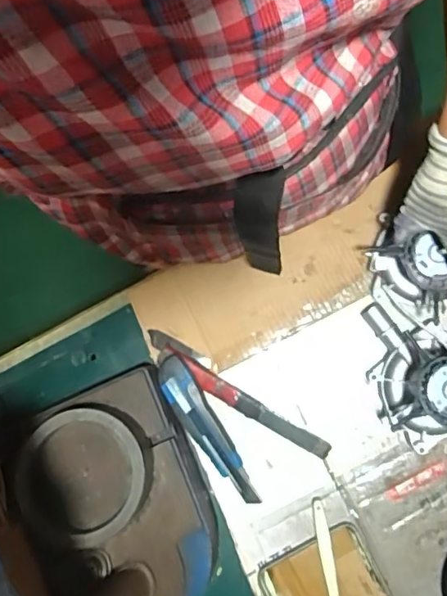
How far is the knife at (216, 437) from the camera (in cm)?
56.4
